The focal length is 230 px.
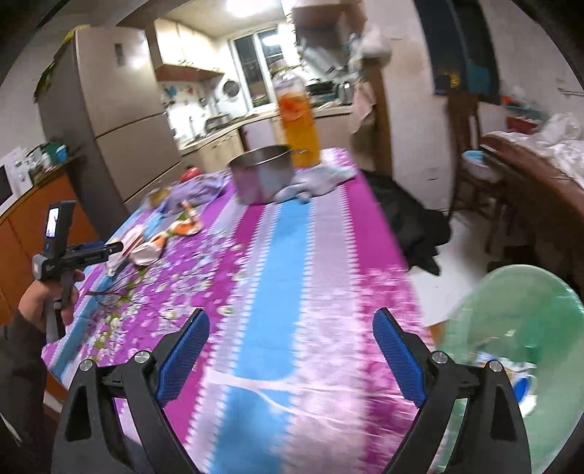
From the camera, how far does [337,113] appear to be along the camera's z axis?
4.463 ft

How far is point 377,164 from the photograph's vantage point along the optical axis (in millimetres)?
1518

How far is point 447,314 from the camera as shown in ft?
2.884

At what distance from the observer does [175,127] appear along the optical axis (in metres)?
2.008

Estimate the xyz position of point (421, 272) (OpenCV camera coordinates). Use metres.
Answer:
(0.733, 0.130, 1.123)

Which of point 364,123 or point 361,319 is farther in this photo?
point 364,123

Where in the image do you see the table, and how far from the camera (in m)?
[277, 262], 0.298 m

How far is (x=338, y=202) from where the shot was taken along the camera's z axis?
0.389 meters

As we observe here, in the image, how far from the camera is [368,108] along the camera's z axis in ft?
3.720

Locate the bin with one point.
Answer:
(518,314)

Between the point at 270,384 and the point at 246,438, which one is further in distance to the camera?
the point at 270,384

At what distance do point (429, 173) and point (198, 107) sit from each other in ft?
9.643

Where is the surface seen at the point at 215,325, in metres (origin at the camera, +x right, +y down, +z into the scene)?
(-0.087, 0.087, 0.234)

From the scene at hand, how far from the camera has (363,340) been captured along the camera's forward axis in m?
0.188

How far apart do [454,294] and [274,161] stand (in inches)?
43.93

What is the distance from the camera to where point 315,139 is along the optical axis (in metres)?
0.535

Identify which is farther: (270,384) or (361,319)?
(361,319)

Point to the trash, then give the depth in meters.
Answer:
[146, 251], 0.351 meters

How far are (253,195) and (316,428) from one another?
40.1 centimetres

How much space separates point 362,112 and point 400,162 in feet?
1.361
